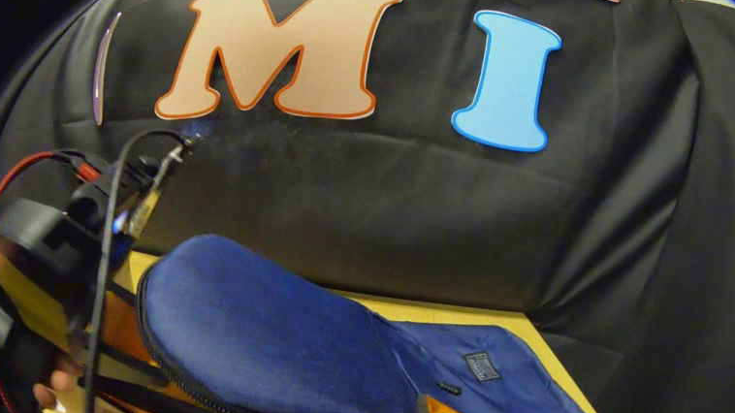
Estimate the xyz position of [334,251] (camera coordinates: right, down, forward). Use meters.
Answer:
(-0.056, 0.083, 0.507)

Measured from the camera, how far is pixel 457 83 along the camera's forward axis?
43.7 centimetres

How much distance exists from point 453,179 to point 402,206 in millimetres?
91

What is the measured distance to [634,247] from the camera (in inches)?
18.66

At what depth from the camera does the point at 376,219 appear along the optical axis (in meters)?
0.490

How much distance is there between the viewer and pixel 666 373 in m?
0.340

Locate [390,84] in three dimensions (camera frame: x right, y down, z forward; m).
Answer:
(0.027, -0.212, 0.440)

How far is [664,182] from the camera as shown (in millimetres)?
444

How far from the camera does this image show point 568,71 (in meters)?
0.423

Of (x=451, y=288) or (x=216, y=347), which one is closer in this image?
(x=216, y=347)

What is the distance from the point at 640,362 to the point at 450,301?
529mm

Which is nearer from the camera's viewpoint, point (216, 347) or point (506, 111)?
point (216, 347)

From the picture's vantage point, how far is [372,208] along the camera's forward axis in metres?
0.486

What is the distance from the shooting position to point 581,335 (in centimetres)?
51.2

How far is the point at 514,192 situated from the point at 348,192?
0.871 ft

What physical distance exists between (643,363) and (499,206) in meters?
0.574

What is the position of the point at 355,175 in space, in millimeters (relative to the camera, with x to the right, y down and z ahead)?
(-19, -54, 476)

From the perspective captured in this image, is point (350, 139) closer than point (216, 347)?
No

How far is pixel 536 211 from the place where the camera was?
0.471 meters

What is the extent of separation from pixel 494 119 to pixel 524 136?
59mm

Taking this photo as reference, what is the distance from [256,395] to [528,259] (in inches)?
20.63
